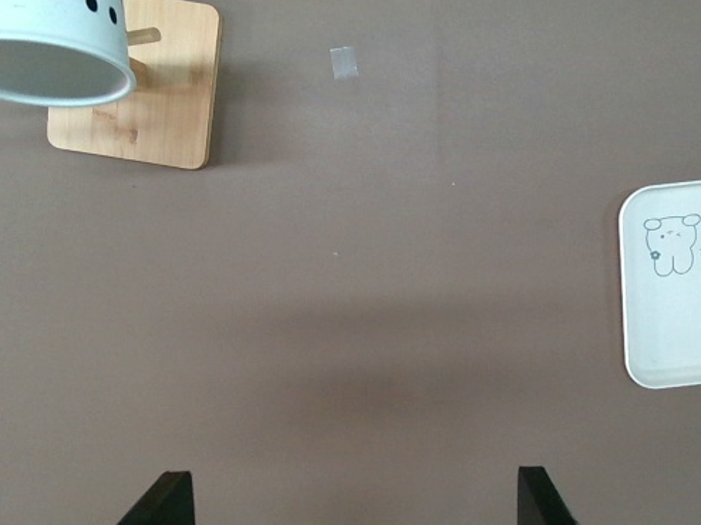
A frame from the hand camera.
shift to point the gripper at the cup at (34, 12): 16.6 centimetres left, then 18.1 centimetres up
remaining stroke from fingertips to the cup at (34, 12): 11.9 centimetres
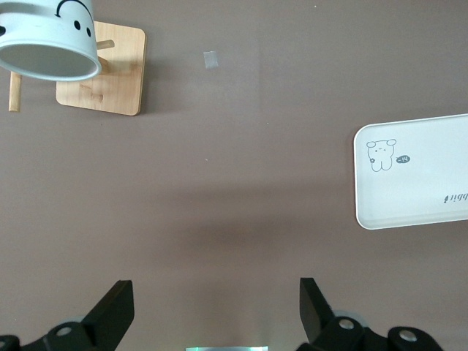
shift to point the gripper at the cup: 16.3 centimetres left, then 17.9 centimetres up
remaining stroke from fingertips to the cup: 11.1 centimetres
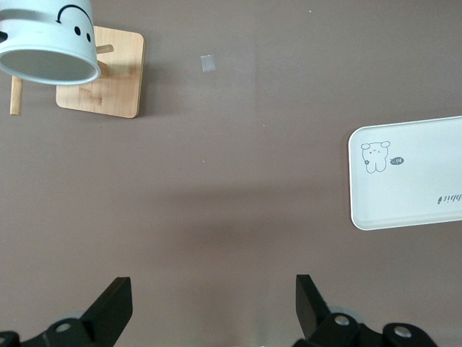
shift to point the gripper at the cup at (47, 43): 16.6 centimetres left, then 17.9 centimetres up
remaining stroke from fingertips to the cup at (47, 43): 11.4 centimetres
